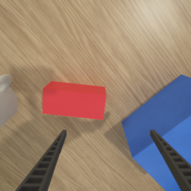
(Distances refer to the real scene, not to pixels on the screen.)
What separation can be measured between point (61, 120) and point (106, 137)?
0.280 ft

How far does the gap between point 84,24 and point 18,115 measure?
0.611 feet

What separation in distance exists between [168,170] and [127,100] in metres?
0.12

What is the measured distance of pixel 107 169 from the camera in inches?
12.58

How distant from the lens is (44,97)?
0.751 ft

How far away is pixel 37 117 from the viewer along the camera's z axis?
288 mm

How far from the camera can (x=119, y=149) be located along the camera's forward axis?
0.31m

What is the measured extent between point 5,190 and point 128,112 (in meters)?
0.29

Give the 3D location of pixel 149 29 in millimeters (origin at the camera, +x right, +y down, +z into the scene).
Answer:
(78, -96, 244)

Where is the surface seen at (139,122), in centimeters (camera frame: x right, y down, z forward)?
(6.5, 3.9, 24.6)

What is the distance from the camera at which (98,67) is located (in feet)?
0.86

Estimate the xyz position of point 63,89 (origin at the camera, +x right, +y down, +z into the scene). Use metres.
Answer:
(-0.045, -0.008, 0.229)

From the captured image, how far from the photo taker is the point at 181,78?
0.25 meters

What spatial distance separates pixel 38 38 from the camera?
0.25 metres

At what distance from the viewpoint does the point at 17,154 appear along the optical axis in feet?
1.02

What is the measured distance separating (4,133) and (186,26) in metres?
0.34

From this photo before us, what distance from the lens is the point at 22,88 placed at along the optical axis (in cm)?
27.2
